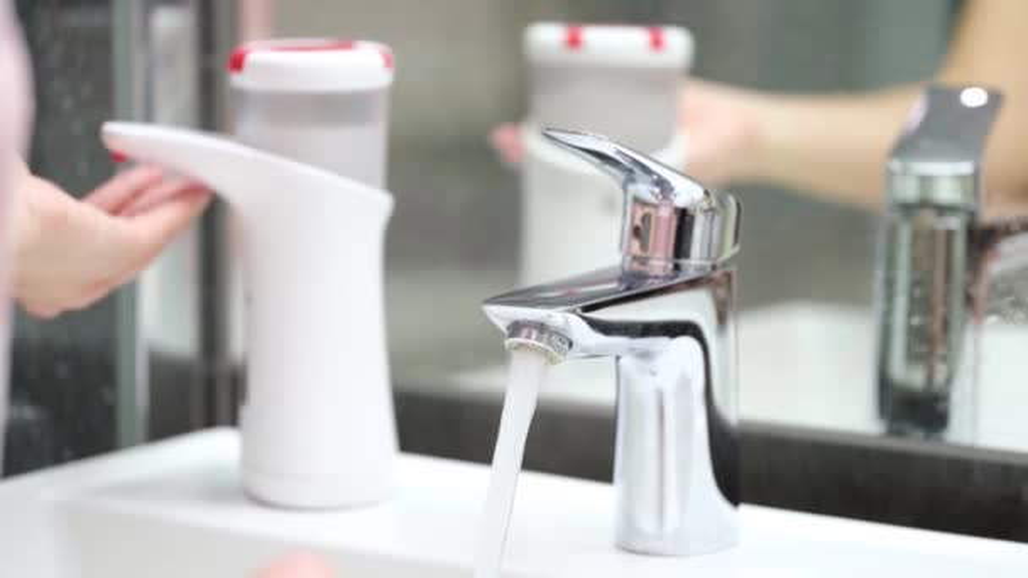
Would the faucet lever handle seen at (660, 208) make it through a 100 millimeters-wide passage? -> yes
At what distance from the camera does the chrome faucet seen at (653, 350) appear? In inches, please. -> It's 35.9 inches away.
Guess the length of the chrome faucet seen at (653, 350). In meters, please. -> Around 0.158 meters long.
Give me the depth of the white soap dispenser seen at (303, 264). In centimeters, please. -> The white soap dispenser seen at (303, 264) sits about 98.3 centimeters away.
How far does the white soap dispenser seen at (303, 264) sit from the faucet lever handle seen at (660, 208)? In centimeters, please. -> Estimated: 16.7 centimeters.
